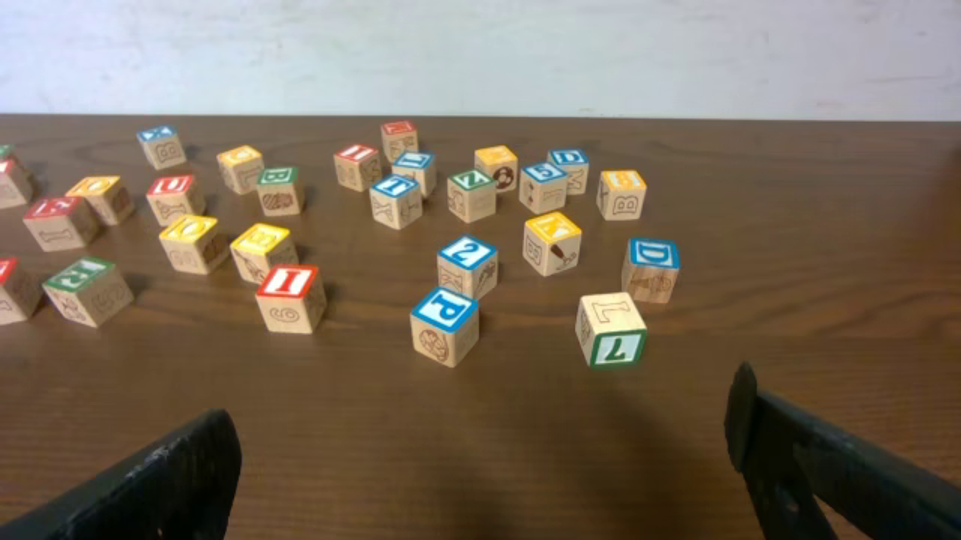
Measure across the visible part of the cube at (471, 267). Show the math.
True size ~ 4.3 cm
Opposite edges: (439, 256), (497, 276)
Size in pixels = sqrt((497 - 439)**2 + (276 - 256)**2) = 61 px
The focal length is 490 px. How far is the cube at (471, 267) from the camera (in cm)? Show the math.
Depth = focal length * true size / size in pixels = 490 * 4.3 / 61 = 34.5 cm
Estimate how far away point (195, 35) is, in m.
0.53
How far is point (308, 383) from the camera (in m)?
0.28
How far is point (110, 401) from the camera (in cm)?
26.7
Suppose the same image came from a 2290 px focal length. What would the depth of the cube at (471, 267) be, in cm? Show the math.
Depth = focal length * true size / size in pixels = 2290 * 4.3 / 61 = 161.4 cm
